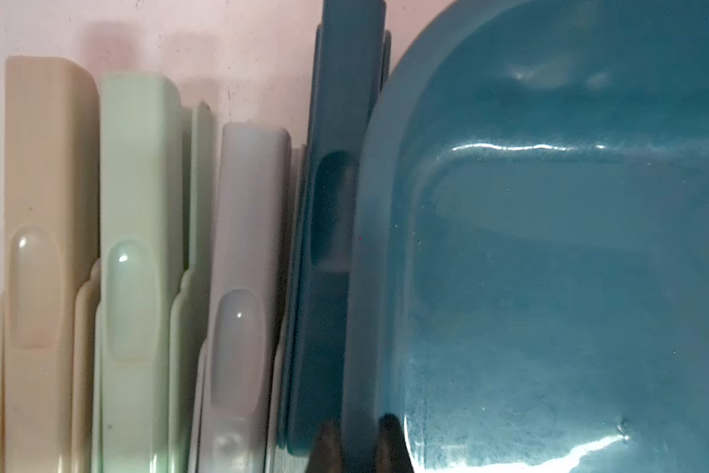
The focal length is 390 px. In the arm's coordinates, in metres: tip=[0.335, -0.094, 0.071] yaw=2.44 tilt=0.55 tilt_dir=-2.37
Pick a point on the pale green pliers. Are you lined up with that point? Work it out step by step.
Pale green pliers: at (139, 216)
Going straight down, the gripper lands at: (337, 405)
Offset right in the picture ≈ -0.059 m
Offset up in the picture ≈ 0.055 m
Picture right, in the arm's axes = (cos(yaw), sin(yaw)) = (cos(2.44), sin(2.44)) = (-0.764, 0.645)
Picture up, in the arm's axes = (-sin(yaw), cos(yaw)) = (-0.645, -0.764)
Move = offset right × picture right + offset up × picture up = -0.059 × (-0.764, 0.645) + 0.055 × (-0.645, -0.764) = (0.010, -0.080) m
New position = tip + move = (0.335, -0.094) + (0.010, -0.080) = (0.345, -0.174) m
Distance to move = √(0.010² + (-0.080)²) = 0.081 m
Lined up (within 0.02 m)? 0.081 ≥ 0.02, so no
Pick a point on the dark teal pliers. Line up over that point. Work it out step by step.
Dark teal pliers: at (330, 119)
Going straight down, the gripper lands at: (337, 405)
Offset right in the picture ≈ -0.002 m
Offset up in the picture ≈ 0.083 m
Picture right, in the arm's axes = (cos(yaw), sin(yaw)) = (cos(2.44), sin(2.44)) = (-0.764, 0.645)
Picture up, in the arm's axes = (-sin(yaw), cos(yaw)) = (-0.645, -0.764)
Move = offset right × picture right + offset up × picture up = -0.002 × (-0.764, 0.645) + 0.083 × (-0.645, -0.764) = (-0.052, -0.065) m
New position = tip + move = (0.335, -0.094) + (-0.052, -0.065) = (0.283, -0.159) m
Distance to move = √((-0.052)² + (-0.065)²) = 0.083 m
Lined up before moving (within 0.02 m)? 0.083 ≥ 0.02, so no
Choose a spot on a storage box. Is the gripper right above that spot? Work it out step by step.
Storage box: at (634, 243)
Going straight down, the gripper lands at: (337, 405)
Offset right in the picture ≈ 0.115 m
Offset up in the picture ≈ 0.047 m
Picture right, in the arm's axes = (cos(yaw), sin(yaw)) = (cos(2.44), sin(2.44)) = (-0.764, 0.645)
Picture up, in the arm's axes = (-sin(yaw), cos(yaw)) = (-0.645, -0.764)
Move = offset right × picture right + offset up × picture up = 0.115 × (-0.764, 0.645) + 0.047 × (-0.645, -0.764) = (-0.118, 0.038) m
New position = tip + move = (0.335, -0.094) + (-0.118, 0.038) = (0.217, -0.056) m
Distance to move = √((-0.118)² + 0.038²) = 0.124 m
Lined up (within 0.02 m)? 0.124 ≥ 0.02, so no
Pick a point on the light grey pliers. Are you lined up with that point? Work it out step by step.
Light grey pliers: at (247, 243)
Going straight down, the gripper lands at: (337, 405)
Offset right in the picture ≈ -0.027 m
Offset up in the picture ≈ 0.048 m
Picture right, in the arm's axes = (cos(yaw), sin(yaw)) = (cos(2.44), sin(2.44)) = (-0.764, 0.645)
Picture up, in the arm's axes = (-sin(yaw), cos(yaw)) = (-0.645, -0.764)
Move = offset right × picture right + offset up × picture up = -0.027 × (-0.764, 0.645) + 0.048 × (-0.645, -0.764) = (-0.010, -0.054) m
New position = tip + move = (0.335, -0.094) + (-0.010, -0.054) = (0.325, -0.148) m
Distance to move = √((-0.010)² + (-0.054)²) = 0.055 m
Lined up (within 0.02 m)? 0.055 ≥ 0.02, so no
